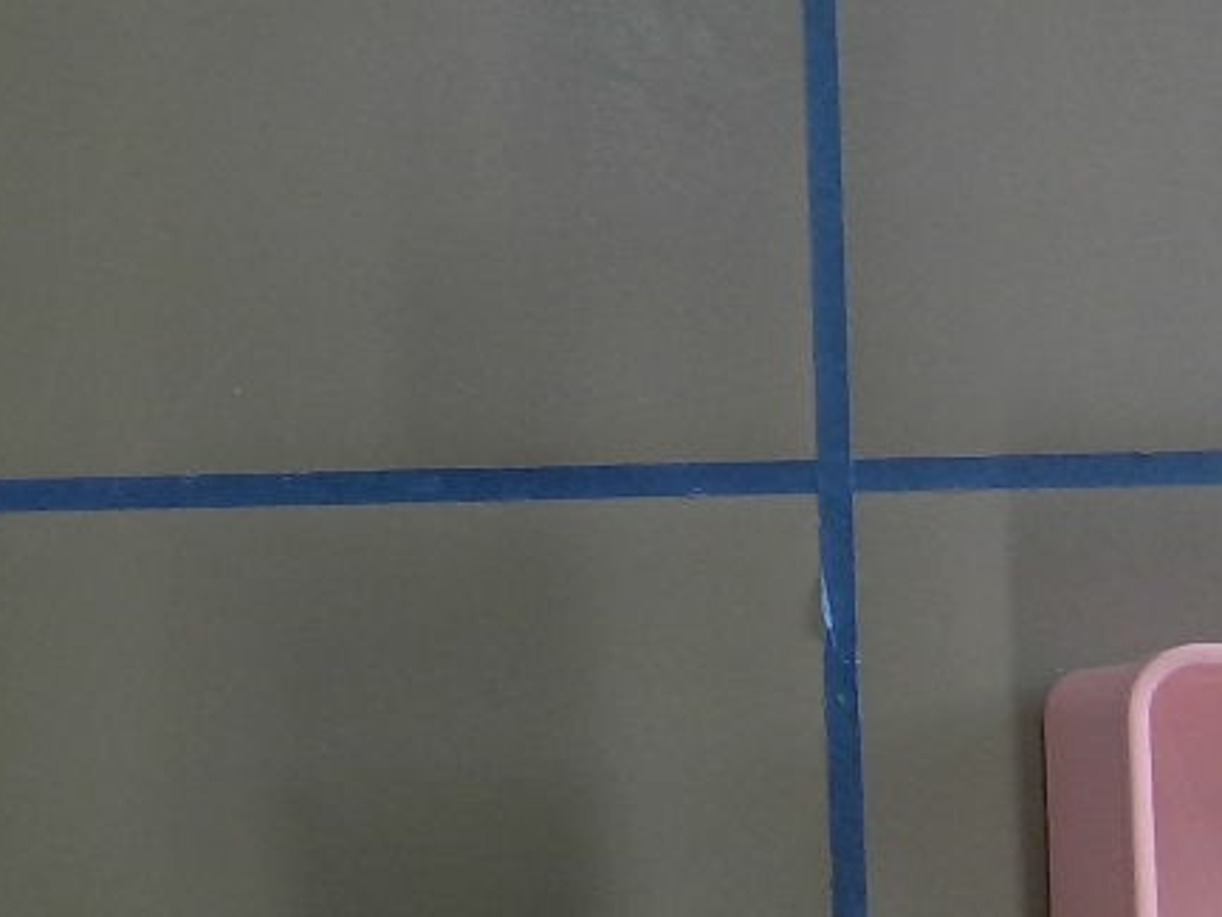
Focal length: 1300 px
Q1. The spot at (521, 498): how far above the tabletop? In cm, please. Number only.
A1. 0.0

